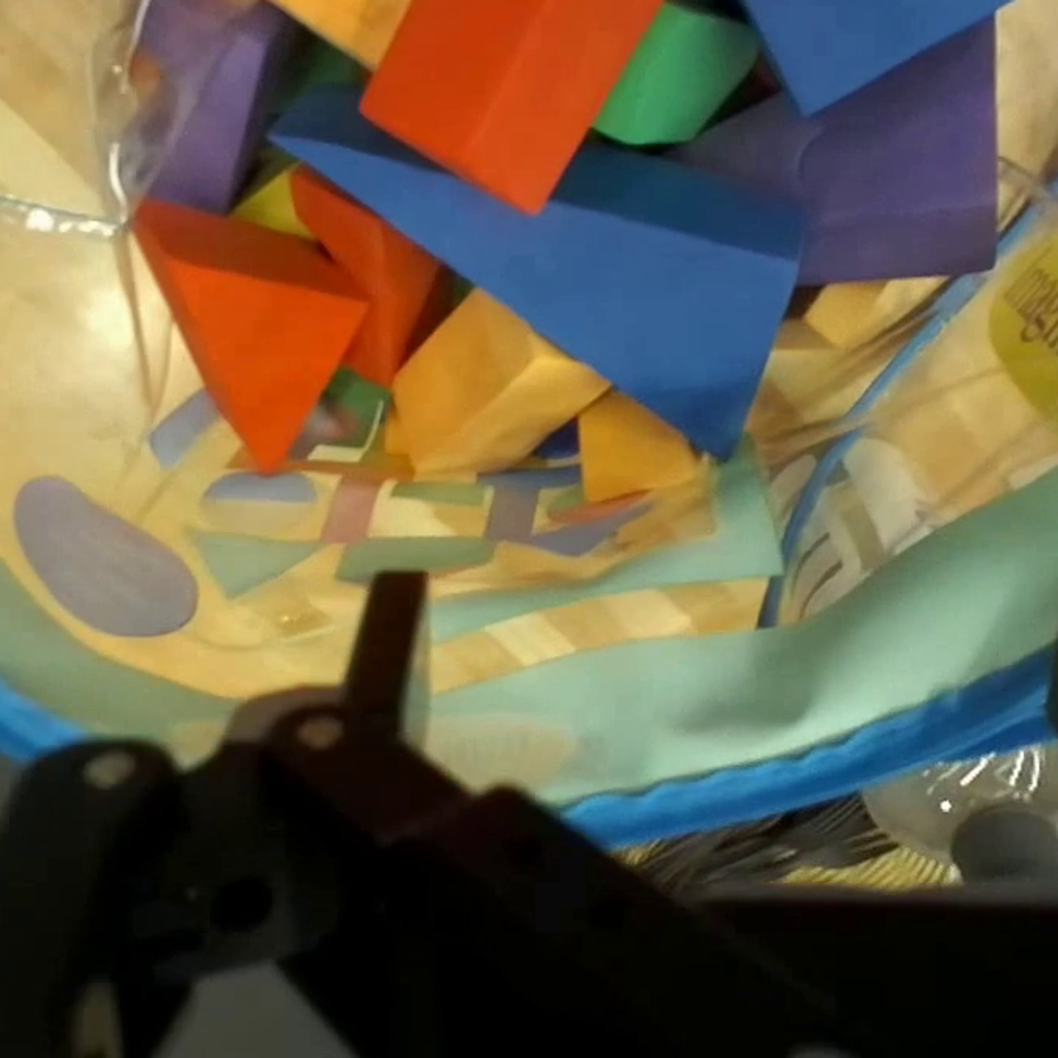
Prompt: I'd like to know the width of the orange block at column 481, row 385.
Response: 4.9 centimetres

Prompt: Could you estimate how far the orange block at column 481, row 385 is from the camera?
Response: 35.3 centimetres

Prompt: The blue block at column 598, row 291 is how far from the camera?
Response: 31.1 centimetres

